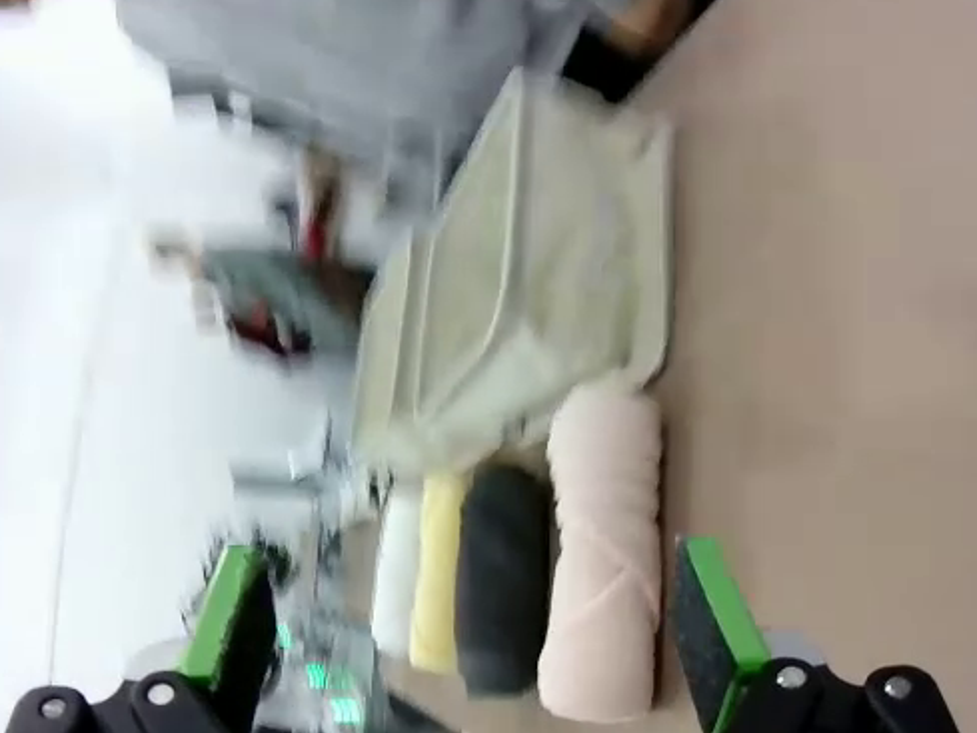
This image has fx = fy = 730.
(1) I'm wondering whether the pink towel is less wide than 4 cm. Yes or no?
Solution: no
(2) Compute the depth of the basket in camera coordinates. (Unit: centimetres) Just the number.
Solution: 48.1
